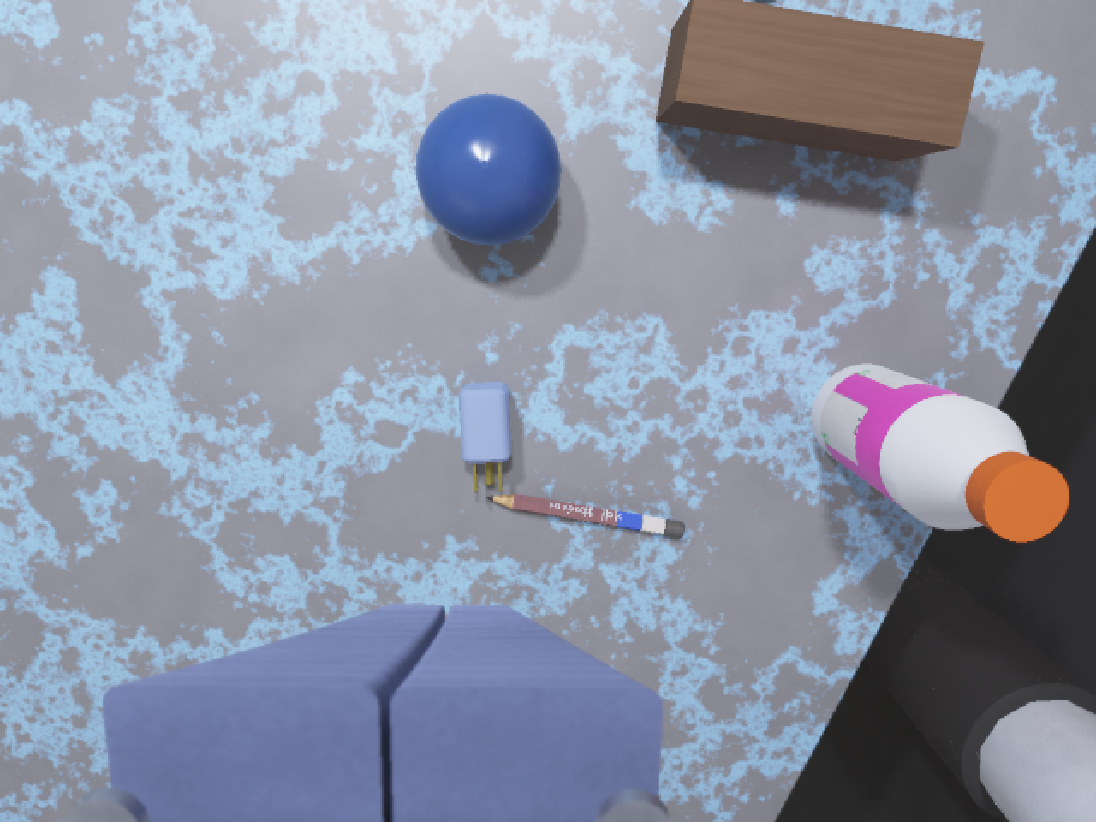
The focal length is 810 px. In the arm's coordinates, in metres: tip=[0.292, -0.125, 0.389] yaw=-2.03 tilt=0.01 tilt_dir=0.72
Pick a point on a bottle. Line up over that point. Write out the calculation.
Bottle: pixel (937, 454)
Where the gripper would land: (517, 336)
Offset right in the image ≈ 0.167 m
Offset up in the image ≈ -0.030 m
Image right, in the arm's axes = (cos(yaw), sin(yaw)) = (cos(-2.03), sin(-2.03)) = (-0.443, -0.896)
Image up, in the arm's axes = (-sin(yaw), cos(yaw)) = (0.896, -0.443)
Move = offset right · image right + offset up · image up = 0.167 · (-0.443, -0.896) + (-0.030) · (0.896, -0.443) = (-0.101, -0.136) m
Target = tip + move = (0.292, -0.125) + (-0.101, -0.136) = (0.191, -0.261) m
Length of the move = √((-0.101)² + (-0.136)²) = 0.169 m
Lined up to begin with (within 0.02 m)? 0.169 ≥ 0.02, so no
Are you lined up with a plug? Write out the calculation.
Plug: pixel (485, 427)
Where the gripper would land: (517, 336)
Offset right in the image ≈ -0.015 m
Offset up in the image ≈ -0.043 m
Image right, in the arm's axes = (cos(yaw), sin(yaw)) = (cos(-2.03), sin(-2.03)) = (-0.443, -0.896)
Image up, in the arm's axes = (-sin(yaw), cos(yaw)) = (0.896, -0.443)
Move = offset right · image right + offset up · image up = -0.015 · (-0.443, -0.896) + (-0.043) · (0.896, -0.443) = (-0.032, 0.032) m
Target = tip + move = (0.292, -0.125) + (-0.032, 0.032) = (0.260, -0.093) m
Length of the move = √((-0.032)² + 0.032²) = 0.045 m
Lined up (within 0.02 m)? 0.045 ≥ 0.02, so no
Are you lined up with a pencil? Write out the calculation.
Pencil: pixel (591, 514)
Where the gripper would land: (517, 336)
Offset right in the image ≈ 0.041 m
Offset up in the image ≈ -0.094 m
Image right, in the arm's axes = (cos(yaw), sin(yaw)) = (cos(-2.03), sin(-2.03)) = (-0.443, -0.896)
Image up, in the arm's axes = (-sin(yaw), cos(yaw)) = (0.896, -0.443)
Move = offset right · image right + offset up · image up = 0.041 · (-0.443, -0.896) + (-0.094) · (0.896, -0.443) = (-0.102, 0.005) m
Target = tip + move = (0.292, -0.125) + (-0.102, 0.005) = (0.190, -0.120) m
Length of the move = √((-0.102)² + 0.005²) = 0.102 m
Lined up (within 0.02 m)? 0.102 ≥ 0.02, so no
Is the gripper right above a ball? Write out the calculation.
Ball: pixel (488, 170)
Where the gripper would land: (517, 336)
Offset right in the image ≈ -0.010 m
Offset up in the image ≈ 0.077 m
Image right, in the arm's axes = (cos(yaw), sin(yaw)) = (cos(-2.03), sin(-2.03)) = (-0.443, -0.896)
Image up, in the arm's axes = (-sin(yaw), cos(yaw)) = (0.896, -0.443)
Move = offset right · image right + offset up · image up = -0.010 · (-0.443, -0.896) + 0.077 · (0.896, -0.443) = (0.073, -0.025) m
Target = tip + move = (0.292, -0.125) + (0.073, -0.025) = (0.365, -0.150) m
Length of the move = √(0.073² + (-0.025)²) = 0.077 m
Lined up (within 0.02 m)? 0.077 ≥ 0.02, so no
